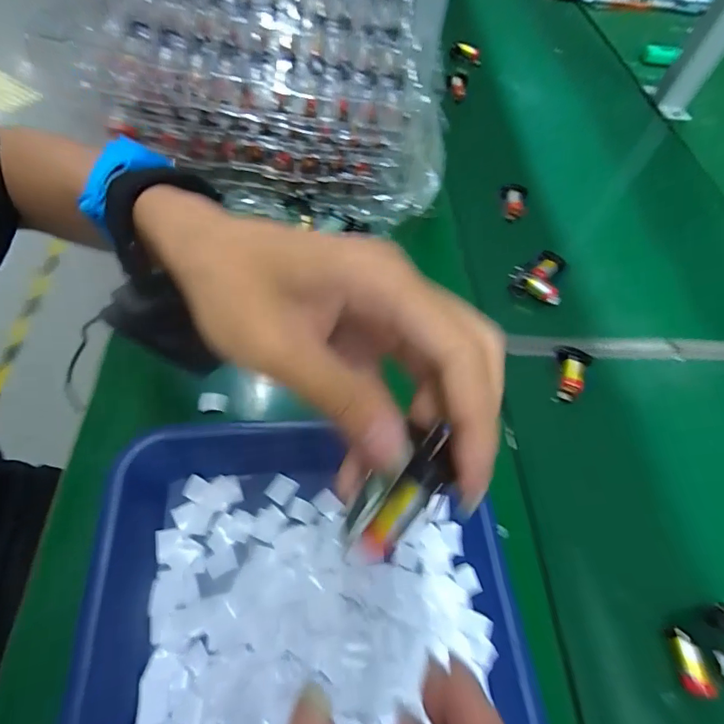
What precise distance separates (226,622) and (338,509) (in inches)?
3.84

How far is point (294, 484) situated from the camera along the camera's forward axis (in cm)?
31.7

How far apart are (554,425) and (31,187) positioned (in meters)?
0.778

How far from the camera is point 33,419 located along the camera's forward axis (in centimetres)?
46.2

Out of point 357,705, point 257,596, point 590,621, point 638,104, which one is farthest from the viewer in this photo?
point 638,104

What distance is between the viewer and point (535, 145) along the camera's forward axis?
2.703ft

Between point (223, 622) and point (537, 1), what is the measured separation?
130.1cm

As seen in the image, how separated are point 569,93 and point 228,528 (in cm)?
91.7

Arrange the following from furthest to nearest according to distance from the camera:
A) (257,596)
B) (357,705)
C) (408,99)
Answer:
(408,99), (257,596), (357,705)

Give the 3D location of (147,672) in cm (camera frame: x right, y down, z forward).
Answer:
(-12.3, 17.8, 24.8)

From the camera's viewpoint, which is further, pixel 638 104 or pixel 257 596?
pixel 638 104

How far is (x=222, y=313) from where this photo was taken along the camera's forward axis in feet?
0.512

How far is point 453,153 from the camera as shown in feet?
2.838

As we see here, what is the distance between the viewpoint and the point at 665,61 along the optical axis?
2.638ft

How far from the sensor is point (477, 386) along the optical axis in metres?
0.137

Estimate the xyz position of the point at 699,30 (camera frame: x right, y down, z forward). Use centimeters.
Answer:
(50.8, -49.8, 65.0)

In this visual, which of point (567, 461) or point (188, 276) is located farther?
point (567, 461)

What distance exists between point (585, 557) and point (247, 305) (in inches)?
30.02

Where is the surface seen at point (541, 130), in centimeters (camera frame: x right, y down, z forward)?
(33.9, -43.6, 81.5)

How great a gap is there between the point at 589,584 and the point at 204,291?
77.1 centimetres

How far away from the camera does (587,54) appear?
791 millimetres

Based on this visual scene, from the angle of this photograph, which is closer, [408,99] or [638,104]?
[408,99]

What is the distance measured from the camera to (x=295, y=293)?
0.148m
